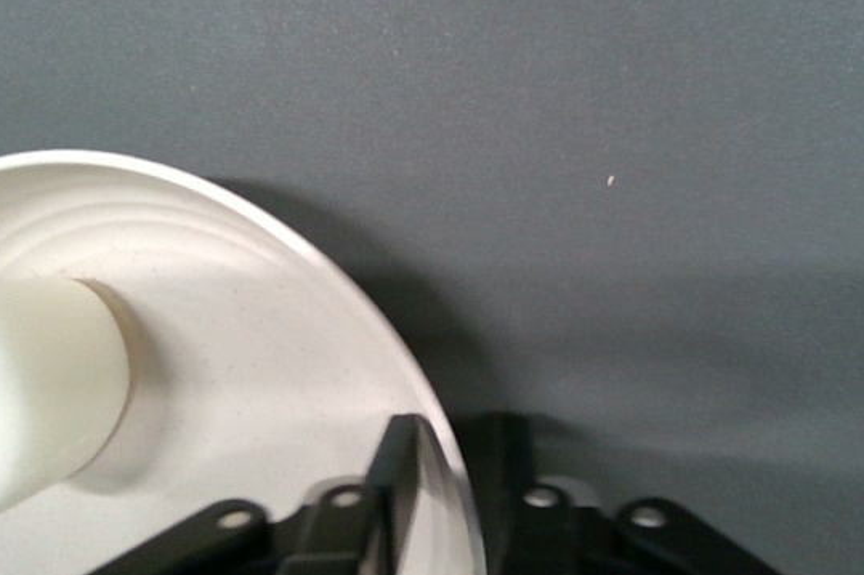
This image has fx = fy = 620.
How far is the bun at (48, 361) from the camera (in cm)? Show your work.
Actual size ≈ 5.2 cm
Opposite edges: (48, 277), (48, 486)
Apparent size = 486 - 277 = 209 px
Depth = focal length * actual size / apparent size = 620 * 5.2 / 209 = 15.4 cm
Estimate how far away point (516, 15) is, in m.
0.147
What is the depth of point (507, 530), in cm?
11.2
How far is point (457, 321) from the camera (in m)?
0.161
